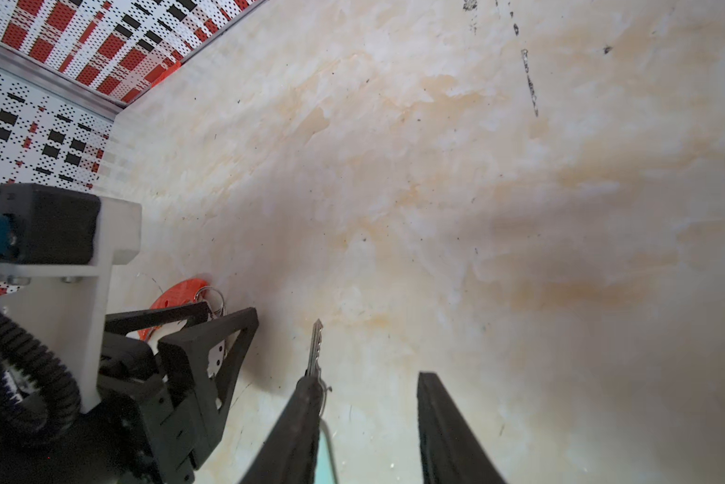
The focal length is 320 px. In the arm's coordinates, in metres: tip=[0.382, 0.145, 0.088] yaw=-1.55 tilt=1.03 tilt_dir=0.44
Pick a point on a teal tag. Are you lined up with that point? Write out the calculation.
Teal tag: at (329, 468)
Spot straight below the gripper: (452, 392)
Offset right in the picture ≈ -0.075 m
Offset up in the picture ≈ -0.035 m
Picture right, in the arm's axes = (cos(yaw), sin(yaw)) = (cos(-1.55), sin(-1.55)) = (0.021, -1.000)
Picture up, in the arm's axes = (-sin(yaw), cos(yaw)) = (1.000, 0.021)
Move = offset right × picture right + offset up × picture up = -0.075 × (0.021, -1.000) + (-0.035) × (1.000, 0.021) = (-0.037, 0.074) m
Goal = tip + move = (0.382, 0.145) + (-0.037, 0.074) = (0.345, 0.219) m
Distance to move = √((-0.037)² + 0.074²) = 0.083 m
Lined up (within 0.02 m)? 0.083 ≥ 0.02, so no
